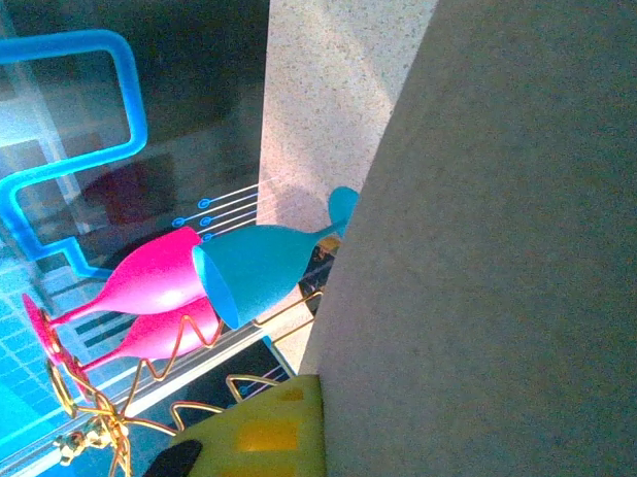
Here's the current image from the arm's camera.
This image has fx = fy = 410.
Please tell me whether the spot at <156, 279> or the spot at <206, 155> is farther from the camera. -> When the spot at <156, 279> and the spot at <206, 155> are compared by camera distance, the farther is the spot at <206, 155>.
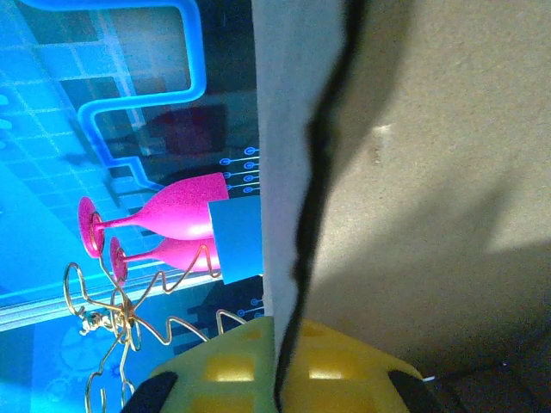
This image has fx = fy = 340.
Please tell me whether the spot at <289, 335> or the spot at <158, 200> is farther from the camera. -> When the spot at <289, 335> and the spot at <158, 200> are compared by camera distance, the farther is the spot at <158, 200>.
